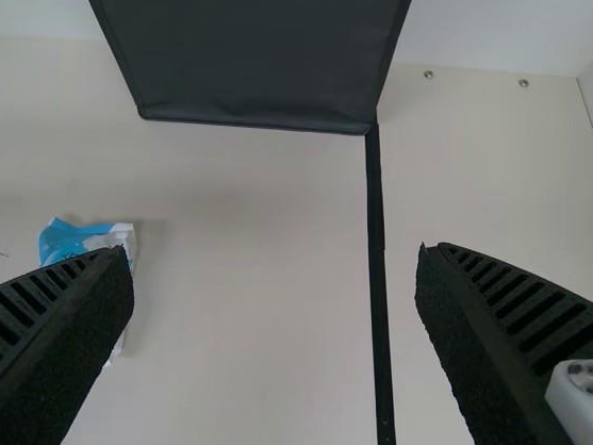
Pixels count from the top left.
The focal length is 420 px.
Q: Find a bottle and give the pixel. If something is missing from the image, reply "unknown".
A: unknown
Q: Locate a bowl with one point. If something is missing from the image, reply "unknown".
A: unknown
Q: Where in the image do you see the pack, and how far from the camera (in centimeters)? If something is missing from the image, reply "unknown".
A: 86,241, 41 centimeters
